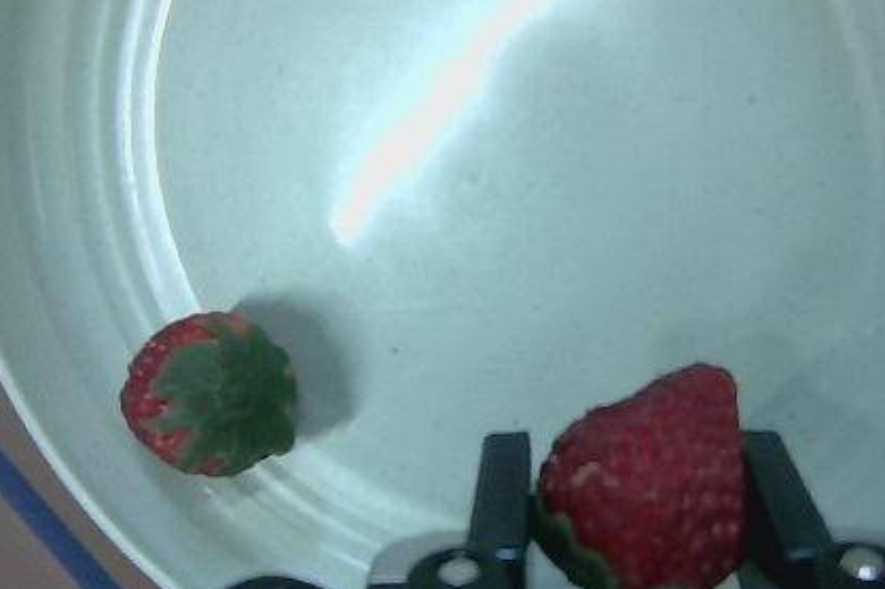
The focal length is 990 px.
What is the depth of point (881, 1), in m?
0.150
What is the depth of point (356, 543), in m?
0.199
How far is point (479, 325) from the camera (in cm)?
18.5
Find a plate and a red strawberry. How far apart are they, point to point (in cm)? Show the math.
Plate: pixel (543, 81), depth: about 17.1 cm
Red strawberry: pixel (210, 390), depth: about 17.6 cm
Offset in the image plane: about 8.0 cm
Depth offset = 17.6 - 17.1 = 0.5 cm
Straight-line distance = sqrt(offset in the image plane^2 + depth offset^2) = sqrt(8.0^2 + 0.5^2) = 8.0 cm
